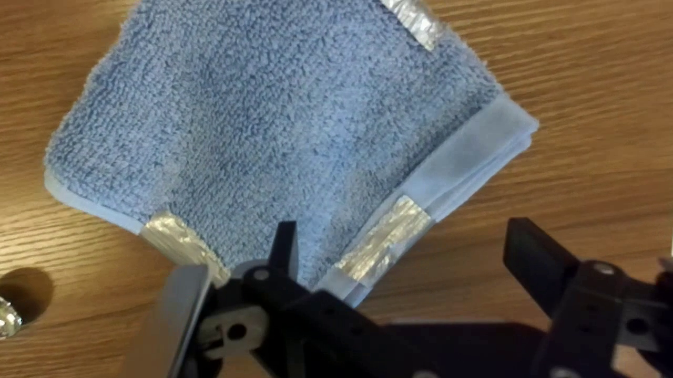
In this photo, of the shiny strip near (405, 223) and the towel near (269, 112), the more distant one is the shiny strip.
